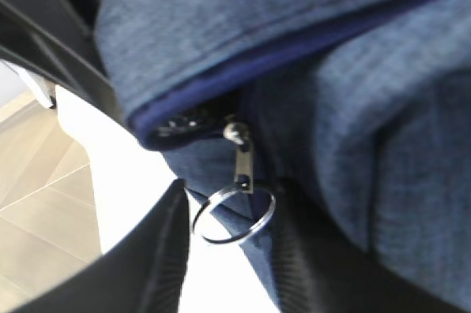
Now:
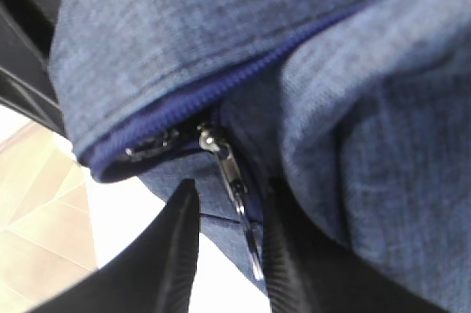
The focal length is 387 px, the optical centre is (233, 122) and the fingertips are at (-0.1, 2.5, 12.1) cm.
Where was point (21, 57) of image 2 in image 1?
[63, 22]
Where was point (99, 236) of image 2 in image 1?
[106, 217]
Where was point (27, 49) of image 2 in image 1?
[68, 15]
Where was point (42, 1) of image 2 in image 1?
out of view
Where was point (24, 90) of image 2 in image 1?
[57, 57]
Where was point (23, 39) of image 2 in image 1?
[65, 5]
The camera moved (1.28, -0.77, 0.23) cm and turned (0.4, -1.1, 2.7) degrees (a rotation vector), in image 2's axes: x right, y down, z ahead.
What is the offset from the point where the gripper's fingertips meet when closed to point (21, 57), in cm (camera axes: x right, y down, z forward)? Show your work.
Same point in image 1: (63, 22)
Lens distortion: small
Corrected for the turn = (63, 22) rotated by (-0.4, 1.1, -2.7) degrees = (68, 34)
Parallax in x = 68 - 21 = 47 px
Pixels from centre = 68 - 233 = -165 px
Depth = (focal length * move right - pixels from centre * move ahead) / parallax = (387 * 1.28 - (-165) * 0.23) / 47 = (495.36 - (-37.95)) / 47 = 533.31 / 47 = 11.3 cm
Right of the camera = (x - centre x) * depth / focal length = (21 - 233) * 11.3 / 387 = -6.2 cm
Down from the camera = (y - centre y) * depth / focal length = (57 - 122) * 11.3 / 387 = -1.9 cm
Offset = (right, down, depth) - fingertips = (-6.2, -1.9, 11.3) - (-0.1, 2.5, 12.1) = (-6.1, -4.4, -0.8) cm
Is that point where the fingertips would close? no
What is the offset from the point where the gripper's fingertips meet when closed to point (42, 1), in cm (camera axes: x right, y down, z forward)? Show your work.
Same point in image 1: out of view, so can't triangulate
Estimated depth ~ 11.2 cm
Right of the camera = (x - centre x) * depth / focal length = (42 - 233) * 11.2 / 387 = -5.5 cm
Down from the camera = (y - centre y) * depth / focal length = (1 - 122) * 11.2 / 387 = -3.5 cm
Offset = (right, down, depth) - fingertips = (-5.5, -3.5, 11.2) - (-0.1, 2.5, 12.1) = (-5.4, -6.0, -0.9) cm
Is that point where the fingertips would close? no
